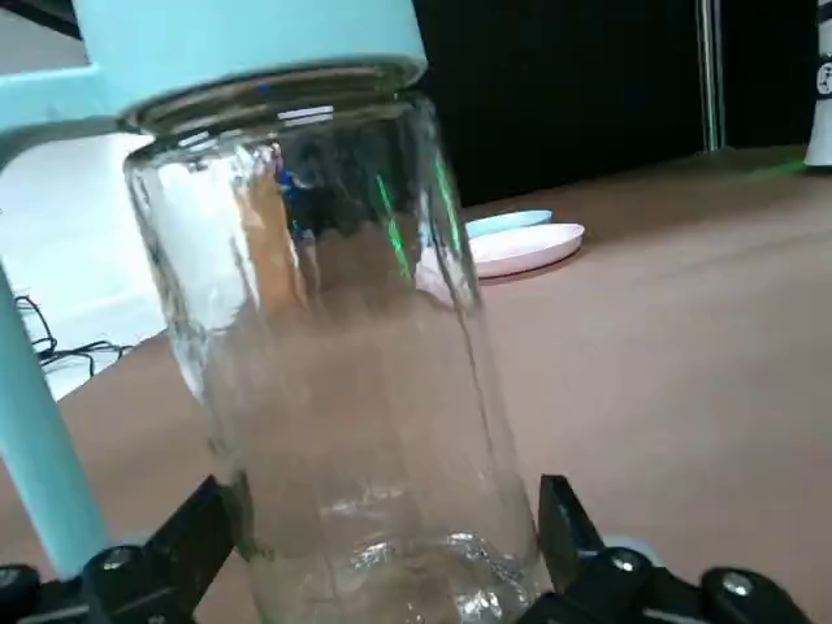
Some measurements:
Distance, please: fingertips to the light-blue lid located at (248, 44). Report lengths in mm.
Roughly 122 mm.
